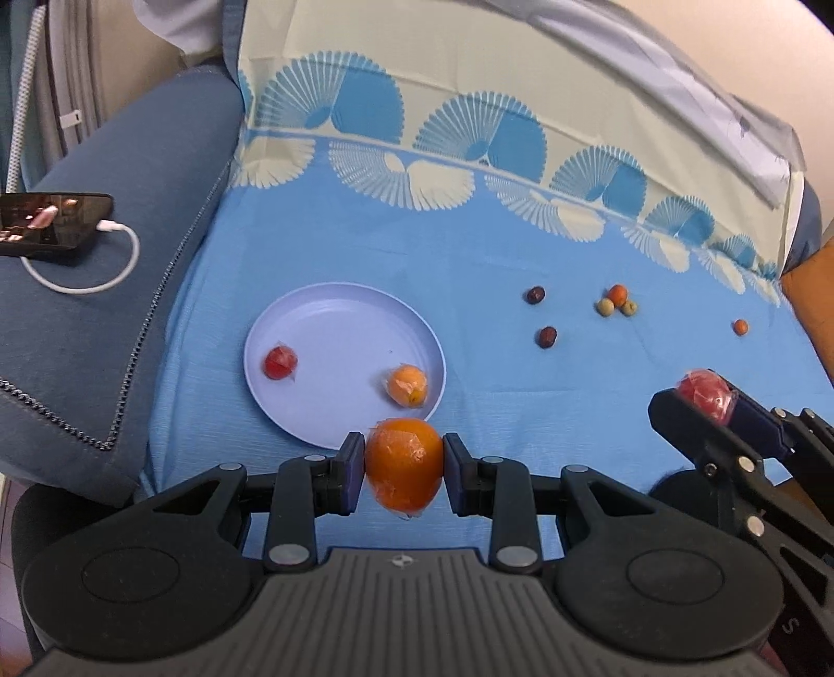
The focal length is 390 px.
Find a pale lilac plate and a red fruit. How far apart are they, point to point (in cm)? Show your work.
Pale lilac plate: pixel (323, 416), depth ≈ 35.0 cm
Red fruit: pixel (280, 363), depth ≈ 35.0 cm
Gap across the image ≈ 6.5 cm
Depth gap = 35.0 - 35.0 = 0.0 cm
Distance = √(gap across the image² + depth gap²) = √(6.5² + 0.0²) = 6.5 cm
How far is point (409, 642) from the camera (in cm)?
4.1
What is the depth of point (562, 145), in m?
0.67
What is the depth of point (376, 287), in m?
0.48
